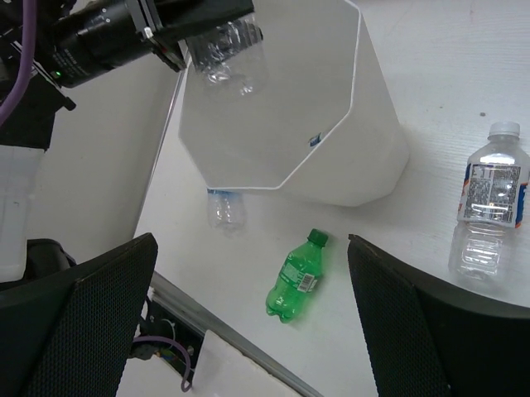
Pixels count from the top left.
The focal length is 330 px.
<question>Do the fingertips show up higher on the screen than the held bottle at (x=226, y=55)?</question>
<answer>No.</answer>
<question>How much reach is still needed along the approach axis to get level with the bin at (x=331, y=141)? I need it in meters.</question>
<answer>About 0.135 meters.</answer>
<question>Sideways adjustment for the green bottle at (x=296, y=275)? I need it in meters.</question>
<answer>Right 0.055 meters.</answer>
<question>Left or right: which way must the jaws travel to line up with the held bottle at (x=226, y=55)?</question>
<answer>Left.</answer>
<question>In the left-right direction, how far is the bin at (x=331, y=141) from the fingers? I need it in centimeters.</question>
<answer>Right 6.2 centimeters.</answer>
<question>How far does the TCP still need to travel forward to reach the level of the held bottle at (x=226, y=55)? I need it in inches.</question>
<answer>About 9.5 inches.</answer>
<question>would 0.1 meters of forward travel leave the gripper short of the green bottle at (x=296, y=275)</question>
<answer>Yes.</answer>
